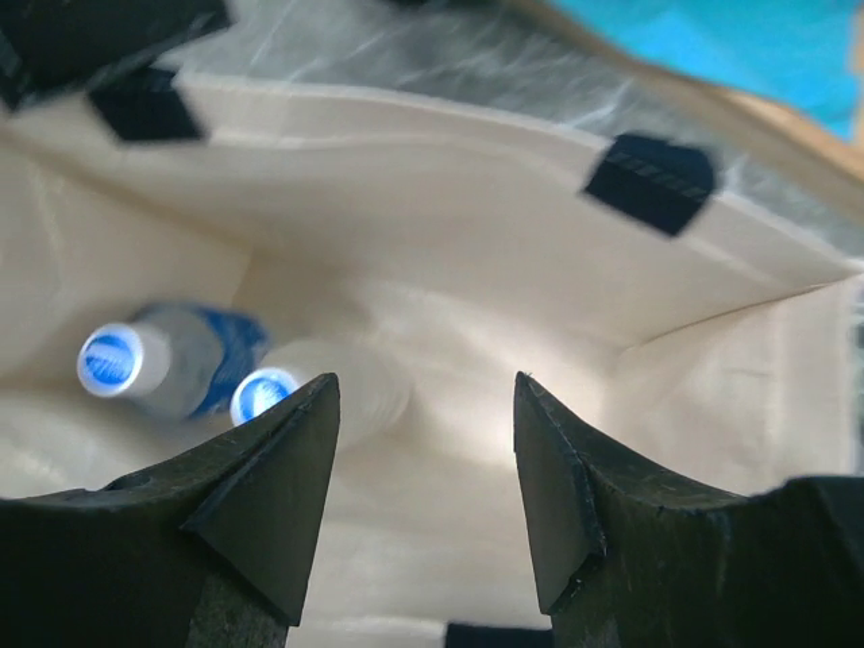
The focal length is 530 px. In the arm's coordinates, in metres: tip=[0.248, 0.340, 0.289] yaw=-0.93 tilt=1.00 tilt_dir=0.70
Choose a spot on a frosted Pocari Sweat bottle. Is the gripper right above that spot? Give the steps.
Frosted Pocari Sweat bottle: pixel (181, 357)
Spot straight below the gripper: (474, 386)
Error right in the picture ≈ -0.133 m
Error up in the picture ≈ 0.014 m
Picture right, in the arm's axes = (cos(yaw), sin(yaw)) = (cos(-0.93), sin(-0.93)) = (0.598, -0.802)
Picture up, in the arm's axes = (-sin(yaw), cos(yaw)) = (0.802, 0.598)
Move = error right · picture right + error up · picture up = -0.133 · (0.598, -0.802) + 0.014 · (0.802, 0.598) = (-0.068, 0.115) m
Target = tip + move = (0.248, 0.340) + (-0.068, 0.115) = (0.180, 0.455) m
Length of the move = √((-0.068)² + 0.115²) = 0.134 m
Lined up (within 0.02 m)? 0.134 ≥ 0.02, so no
